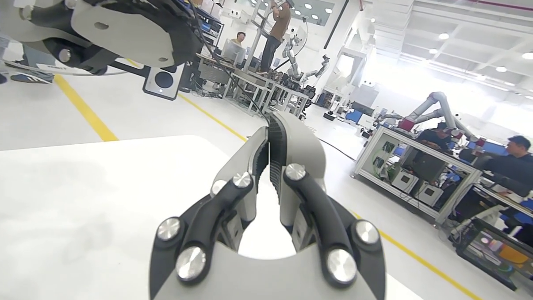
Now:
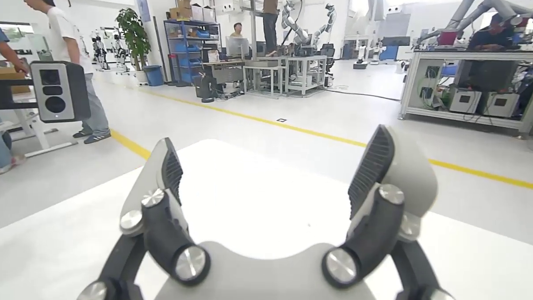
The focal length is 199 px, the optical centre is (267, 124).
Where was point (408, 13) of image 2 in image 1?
[377, 91]
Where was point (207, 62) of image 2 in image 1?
[199, 53]
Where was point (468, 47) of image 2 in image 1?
[417, 138]
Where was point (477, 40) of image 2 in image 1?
[425, 135]
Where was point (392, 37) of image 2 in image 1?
[360, 104]
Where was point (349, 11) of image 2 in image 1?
[335, 68]
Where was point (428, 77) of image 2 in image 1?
[384, 150]
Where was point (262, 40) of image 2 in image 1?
[258, 57]
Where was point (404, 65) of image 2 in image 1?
[362, 131]
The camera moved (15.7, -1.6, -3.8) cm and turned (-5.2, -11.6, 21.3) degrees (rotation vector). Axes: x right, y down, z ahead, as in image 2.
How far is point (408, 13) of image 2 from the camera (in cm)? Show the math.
Same point in image 1: (377, 91)
Lens distortion: small
With the camera's turn undone = (377, 91) rotated by (5.2, 11.6, -21.3) degrees = (413, 13)
Shift in x = 413 - 408 = 5 px, too small to triangulate
Depth by eye ~ 535.7 cm
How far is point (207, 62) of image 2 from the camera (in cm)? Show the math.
Same point in image 1: (199, 53)
Lens distortion: small
With the camera's turn undone = (199, 53) rotated by (5.2, 11.6, -21.3) degrees = (216, 59)
Shift in x = 216 - 207 = 9 px, too small to triangulate
Depth by eye ~ 405.6 cm
